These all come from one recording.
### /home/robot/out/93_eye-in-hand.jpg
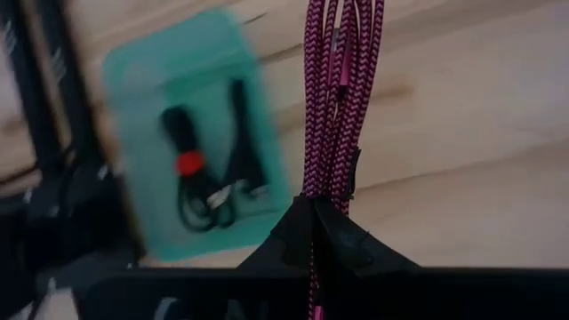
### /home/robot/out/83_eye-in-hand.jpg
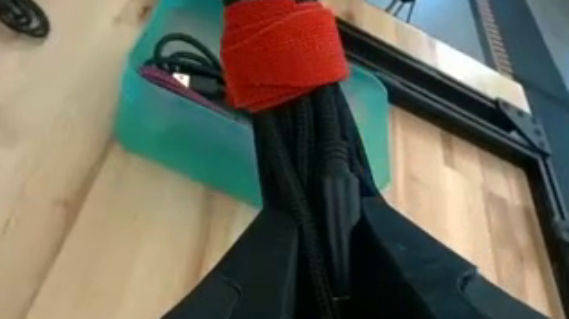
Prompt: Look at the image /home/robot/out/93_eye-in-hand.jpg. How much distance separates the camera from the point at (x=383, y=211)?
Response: 0.267m

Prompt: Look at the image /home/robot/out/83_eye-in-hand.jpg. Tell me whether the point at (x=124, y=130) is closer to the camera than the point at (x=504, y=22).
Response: yes

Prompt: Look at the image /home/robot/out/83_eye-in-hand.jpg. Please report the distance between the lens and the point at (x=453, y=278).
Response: 0.074m

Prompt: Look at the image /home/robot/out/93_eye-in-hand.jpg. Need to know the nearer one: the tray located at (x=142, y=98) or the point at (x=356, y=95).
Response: the point at (x=356, y=95)

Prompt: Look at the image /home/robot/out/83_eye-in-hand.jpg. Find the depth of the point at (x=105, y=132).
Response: 0.388m

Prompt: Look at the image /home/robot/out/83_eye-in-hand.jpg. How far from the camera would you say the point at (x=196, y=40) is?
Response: 0.452m

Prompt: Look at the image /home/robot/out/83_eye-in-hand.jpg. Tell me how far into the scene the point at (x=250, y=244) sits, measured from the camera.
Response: 0.085m

